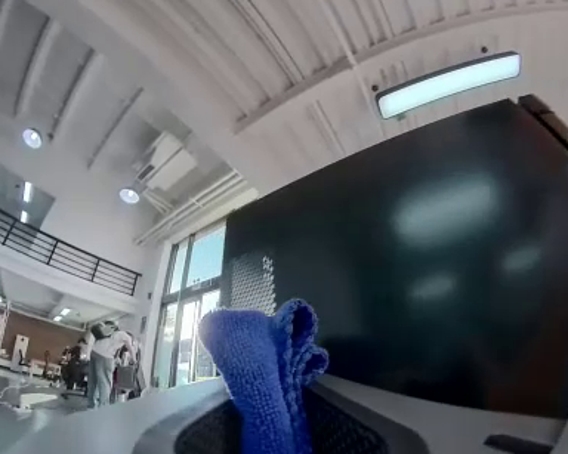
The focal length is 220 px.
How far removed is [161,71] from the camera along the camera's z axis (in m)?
1.263

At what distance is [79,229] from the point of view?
15.857 feet

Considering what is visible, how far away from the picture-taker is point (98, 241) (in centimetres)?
523.9

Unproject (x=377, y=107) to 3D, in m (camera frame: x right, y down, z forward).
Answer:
(0.673, -0.882, 1.511)

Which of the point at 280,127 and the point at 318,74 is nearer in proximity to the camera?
the point at 318,74

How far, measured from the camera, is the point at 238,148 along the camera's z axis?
1.841 m

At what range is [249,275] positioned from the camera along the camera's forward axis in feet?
0.709

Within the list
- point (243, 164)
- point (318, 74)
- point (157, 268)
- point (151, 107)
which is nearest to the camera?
point (318, 74)

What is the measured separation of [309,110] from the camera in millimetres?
1870

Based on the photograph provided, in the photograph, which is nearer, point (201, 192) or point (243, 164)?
point (243, 164)

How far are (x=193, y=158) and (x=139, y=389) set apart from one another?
5635mm

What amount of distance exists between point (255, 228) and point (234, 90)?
6.070 ft

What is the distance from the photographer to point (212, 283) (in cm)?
469.0

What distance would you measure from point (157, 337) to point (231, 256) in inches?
252.10

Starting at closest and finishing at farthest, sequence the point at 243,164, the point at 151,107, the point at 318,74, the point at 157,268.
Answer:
the point at 318,74
the point at 243,164
the point at 151,107
the point at 157,268

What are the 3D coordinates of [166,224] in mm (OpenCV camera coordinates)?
(-3434, -164, 6130)

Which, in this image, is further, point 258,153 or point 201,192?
point 201,192

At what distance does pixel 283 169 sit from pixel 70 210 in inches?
244.98

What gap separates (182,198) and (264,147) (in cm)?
479.6

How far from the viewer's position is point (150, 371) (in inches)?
172.11

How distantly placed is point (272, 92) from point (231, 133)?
472 millimetres

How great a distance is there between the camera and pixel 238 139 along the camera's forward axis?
1.811m

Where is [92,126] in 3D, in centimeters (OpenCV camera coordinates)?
(-485.0, -281.3, 458.0)
